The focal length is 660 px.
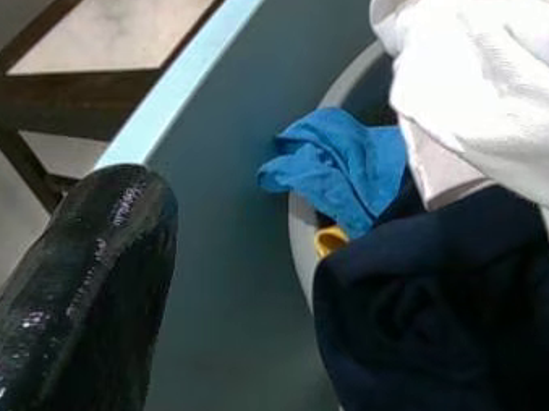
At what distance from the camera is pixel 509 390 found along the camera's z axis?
0.208 metres

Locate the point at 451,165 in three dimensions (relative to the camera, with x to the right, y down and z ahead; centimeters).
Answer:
(5.5, -1.2, 20.1)

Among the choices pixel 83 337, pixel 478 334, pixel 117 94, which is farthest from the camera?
pixel 117 94

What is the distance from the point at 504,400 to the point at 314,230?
133 mm

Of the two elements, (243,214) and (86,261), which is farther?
(243,214)

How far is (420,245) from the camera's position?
0.207 metres

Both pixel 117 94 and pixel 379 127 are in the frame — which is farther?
pixel 117 94

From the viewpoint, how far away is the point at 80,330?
6.6 centimetres

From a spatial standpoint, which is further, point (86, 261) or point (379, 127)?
point (379, 127)

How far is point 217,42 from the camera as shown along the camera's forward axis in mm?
350

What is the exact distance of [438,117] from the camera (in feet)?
0.523

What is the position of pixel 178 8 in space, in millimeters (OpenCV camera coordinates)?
(-136, -282, 932)

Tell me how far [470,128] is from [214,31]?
0.241m

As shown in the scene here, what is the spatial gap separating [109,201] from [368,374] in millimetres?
161

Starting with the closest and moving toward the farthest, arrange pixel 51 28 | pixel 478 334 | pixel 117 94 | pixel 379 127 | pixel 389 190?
pixel 478 334 < pixel 389 190 < pixel 379 127 < pixel 117 94 < pixel 51 28

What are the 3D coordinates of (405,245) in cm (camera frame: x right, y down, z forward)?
(4.2, 1.3, 20.9)

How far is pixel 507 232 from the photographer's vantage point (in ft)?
0.643

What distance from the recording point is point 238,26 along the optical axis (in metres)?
0.357

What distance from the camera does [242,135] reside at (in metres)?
0.359

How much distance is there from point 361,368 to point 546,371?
6.1 cm

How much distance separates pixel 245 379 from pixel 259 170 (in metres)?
0.115

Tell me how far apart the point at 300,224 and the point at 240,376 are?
9.7 cm

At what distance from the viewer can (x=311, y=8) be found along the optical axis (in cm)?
41.3
